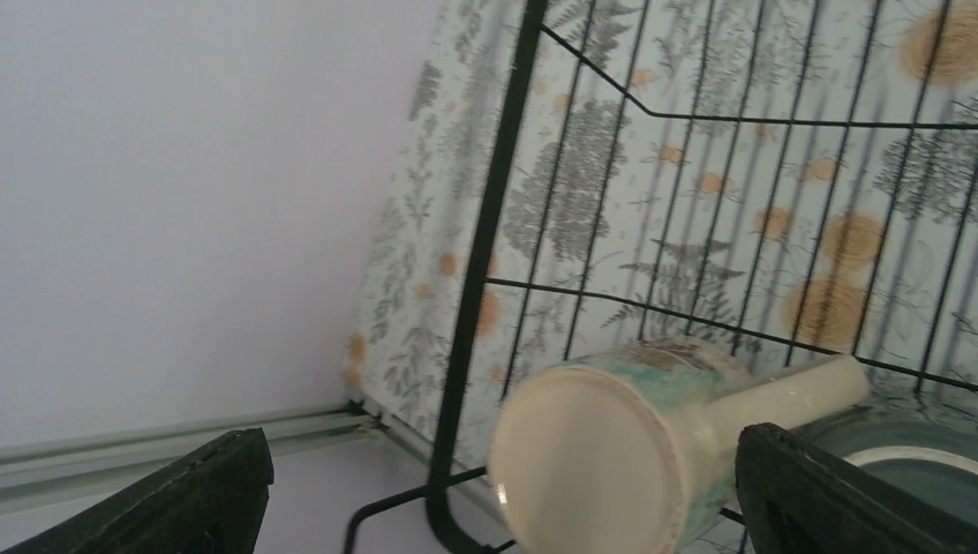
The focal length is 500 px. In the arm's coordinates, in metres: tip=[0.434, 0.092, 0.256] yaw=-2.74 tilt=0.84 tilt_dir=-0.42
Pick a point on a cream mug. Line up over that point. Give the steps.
Cream mug: pixel (601, 463)
Where the gripper would land: (664, 407)
Error right in the image: about -0.020 m
Error up in the image: about -0.019 m
Image right, in the arm's axes = (cos(yaw), sin(yaw)) = (cos(-2.74), sin(-2.74)) = (-0.920, -0.391)
Image up, in the arm's axes = (-sin(yaw), cos(yaw)) = (0.391, -0.920)
Move = error right * image right + error up * image up = -0.020 * (-0.920, -0.391) + (-0.019) * (0.391, -0.920) = (0.011, 0.025) m
New position = tip + move = (0.434, 0.092) + (0.011, 0.025) = (0.445, 0.117) m
Distance to move = sqrt(0.011^2 + 0.025^2) = 0.027 m
Lined up before moving (within 0.02 m)? 0.027 >= 0.02, so no
